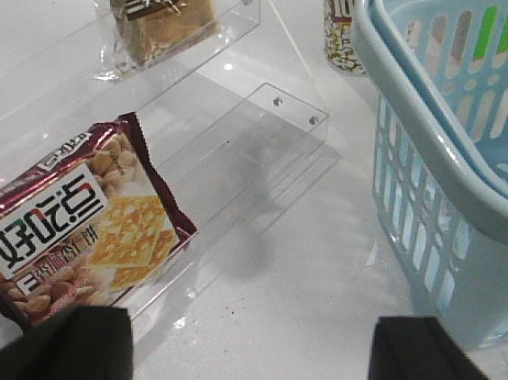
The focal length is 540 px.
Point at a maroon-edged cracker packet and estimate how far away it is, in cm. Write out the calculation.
Pixel: (86, 226)
Edges: (27, 170), (117, 299)
Span in the image = √((117 - 27)² + (299 - 170)²) = 157 px
Real span ≈ 11.1 cm
Depth = focal length × real span / span in the image = 540 × 11.1 / 157 = 38.2 cm
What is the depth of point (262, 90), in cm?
56.9
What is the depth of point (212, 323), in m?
0.41
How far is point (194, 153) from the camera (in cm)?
51.8
